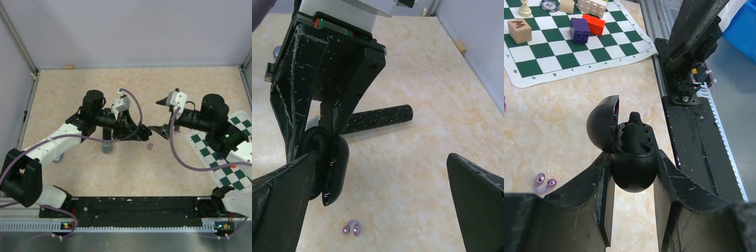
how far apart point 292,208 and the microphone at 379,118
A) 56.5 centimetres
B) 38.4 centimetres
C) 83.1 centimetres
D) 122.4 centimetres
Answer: B
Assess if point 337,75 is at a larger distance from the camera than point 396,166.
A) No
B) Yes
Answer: A
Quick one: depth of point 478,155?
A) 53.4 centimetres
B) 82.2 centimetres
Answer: A
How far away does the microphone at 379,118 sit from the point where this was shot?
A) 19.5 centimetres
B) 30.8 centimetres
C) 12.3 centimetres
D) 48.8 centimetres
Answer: D
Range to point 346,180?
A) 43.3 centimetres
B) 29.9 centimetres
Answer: A
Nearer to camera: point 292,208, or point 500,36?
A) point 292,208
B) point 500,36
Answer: A
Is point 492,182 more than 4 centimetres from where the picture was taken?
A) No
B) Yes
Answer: B
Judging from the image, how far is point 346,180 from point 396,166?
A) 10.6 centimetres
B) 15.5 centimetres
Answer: A
